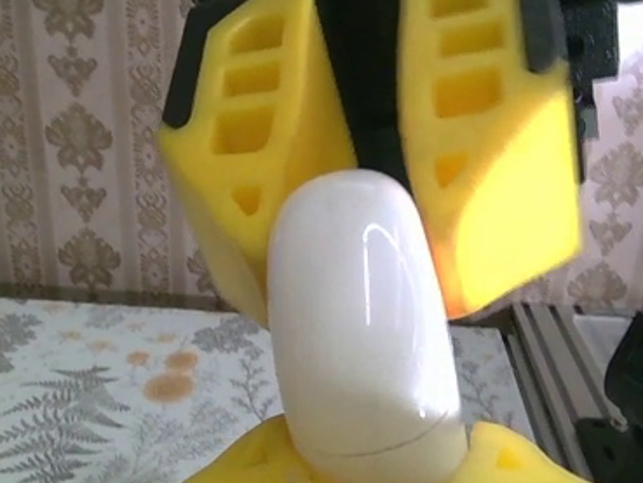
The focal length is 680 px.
The range from the camera to pixel (284, 325) is 8.1 centimetres.
From the viewpoint of this photo, the case near (358, 342) is 7.7 centimetres away.
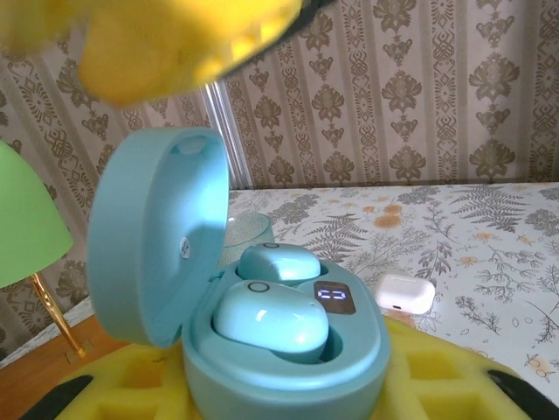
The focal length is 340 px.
The range from the camera to pixel (444, 103) is 58.0 centimetres.
From the viewpoint of this photo, pixel (472, 115) is 56.9 centimetres away.
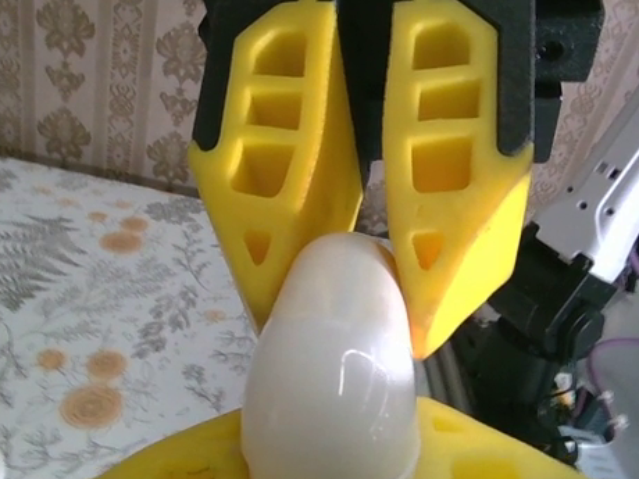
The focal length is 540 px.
The range from the camera to the glossy white oblong charging case near (329, 375) is 6.3 centimetres.
From the viewpoint of this photo, pixel (311, 93) is 10.1 centimetres away.
